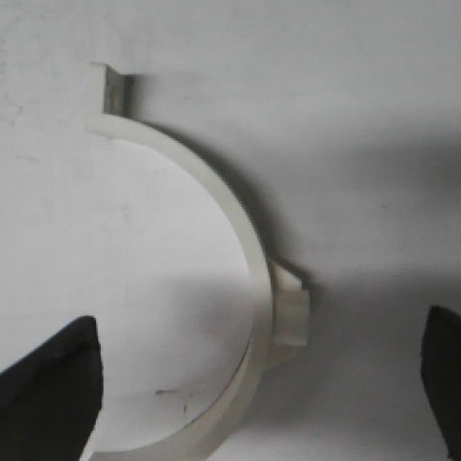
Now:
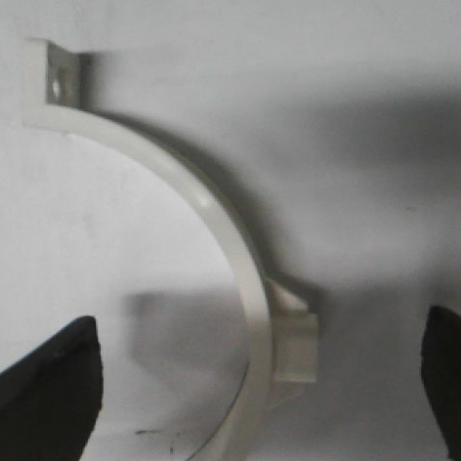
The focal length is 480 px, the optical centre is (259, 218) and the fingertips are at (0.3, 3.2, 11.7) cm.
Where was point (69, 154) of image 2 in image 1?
[113, 155]
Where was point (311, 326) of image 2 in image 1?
[303, 299]
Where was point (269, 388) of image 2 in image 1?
[269, 347]
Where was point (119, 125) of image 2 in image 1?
[159, 131]
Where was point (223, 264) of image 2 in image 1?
[234, 250]
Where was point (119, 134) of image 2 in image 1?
[159, 138]
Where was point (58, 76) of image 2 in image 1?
[110, 92]
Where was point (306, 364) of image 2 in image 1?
[299, 330]
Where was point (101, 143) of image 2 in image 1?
[144, 144]
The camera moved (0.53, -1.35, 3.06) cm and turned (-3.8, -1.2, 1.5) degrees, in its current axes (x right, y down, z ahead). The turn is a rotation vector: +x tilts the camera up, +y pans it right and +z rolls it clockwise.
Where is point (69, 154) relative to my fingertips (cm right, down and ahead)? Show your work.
Match in image 1: (113, 155)
Lens distortion: small
With the camera's turn undone = (113, 155) rotated by (3.8, 1.2, -1.5) degrees = (120, 127)
Shift in x = 120 − 69 = 51 px
Pixels from centre = 120 − 259 = -139 px
Depth = (focal length × move right − pixels from centre × move ahead) ÷ shift = (480 × 0.53 − (-139) × 3.06) ÷ 51 = (254.4 − (-425.34)) ÷ 51 = 679.74 ÷ 51 = 13.3 cm
Right of the camera = (x − centre x) × depth ÷ focal length = (69 − 259) × 13.3 ÷ 480 = -5.3 cm
Down from the camera = (y − centre y) × depth ÷ focal length = (154 − 218) × 13.3 ÷ 480 = -1.8 cm
From the fingertips = (right, down, depth) − fingertips = (-5.3, -1.8, 13.3) − (0.3, 3.2, 11.7) = (-5.6, -5.0, 1.6) cm
Between the fingers? no
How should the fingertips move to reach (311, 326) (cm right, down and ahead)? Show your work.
Match in image 1: (303, 299)
Lens distortion: small
With the camera's turn undone = (303, 299) rotated by (3.8, 1.2, -1.5) degrees = (314, 265)
Shift in y = 265 − 326 = -61 px
Pixels from centre = 265 − 218 = 47 px
Depth = (focal length × move down − pixels from centre × move ahead) ÷ shift = (480 × (-1.35) − 47 × 3.06) ÷ (-61) = (-648 − 143.82) ÷ (-61) = -791.82 ÷ (-61) = 13.0 cm
Right of the camera = (x − centre x) × depth ÷ focal length = (311 − 259) × 13.0 ÷ 480 = 1.4 cm
Down from the camera = (y − centre y) × depth ÷ focal length = (326 − 218) × 13.0 ÷ 480 = 2.9 cm
From the fingertips = (right, down, depth) − fingertips = (1.4, 2.9, 13.0) − (0.3, 3.2, 11.7) = (1.1, -0.3, 1.3) cm
Between the fingers? maybe
